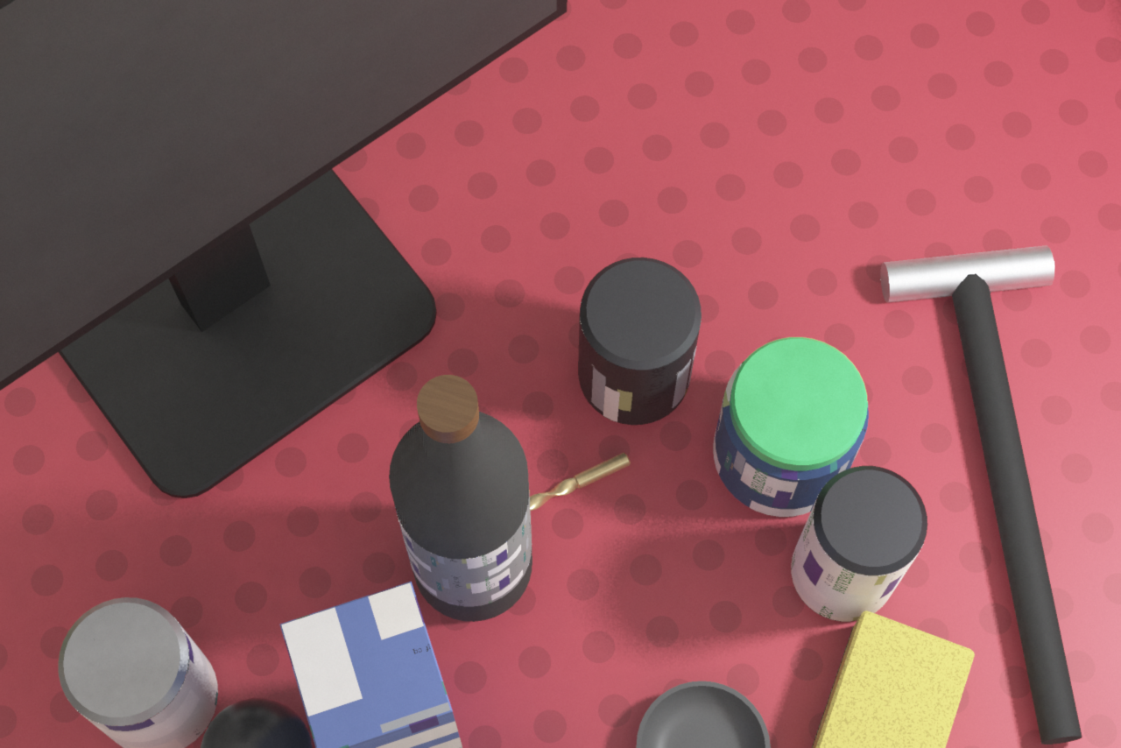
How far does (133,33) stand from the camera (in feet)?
3.07

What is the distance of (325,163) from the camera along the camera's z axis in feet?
3.85

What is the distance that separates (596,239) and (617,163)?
59 mm

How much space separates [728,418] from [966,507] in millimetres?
184

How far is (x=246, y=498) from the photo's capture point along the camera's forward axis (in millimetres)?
1243

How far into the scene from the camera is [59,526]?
1236 millimetres

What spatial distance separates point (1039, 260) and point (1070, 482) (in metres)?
0.15

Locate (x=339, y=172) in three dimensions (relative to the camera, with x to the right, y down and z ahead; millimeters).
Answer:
(-152, -138, 1325)

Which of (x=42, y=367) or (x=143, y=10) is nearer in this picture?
(x=143, y=10)

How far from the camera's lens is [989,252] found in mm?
1280

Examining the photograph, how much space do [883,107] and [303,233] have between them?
1.344ft

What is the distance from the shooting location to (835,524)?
3.643 ft

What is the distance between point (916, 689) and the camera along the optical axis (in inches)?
45.64

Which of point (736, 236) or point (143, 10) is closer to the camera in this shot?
point (143, 10)

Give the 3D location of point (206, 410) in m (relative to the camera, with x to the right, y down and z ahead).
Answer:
(-0.230, 0.024, 1.253)

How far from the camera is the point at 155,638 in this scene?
109.9cm

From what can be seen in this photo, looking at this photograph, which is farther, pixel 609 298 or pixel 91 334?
pixel 91 334
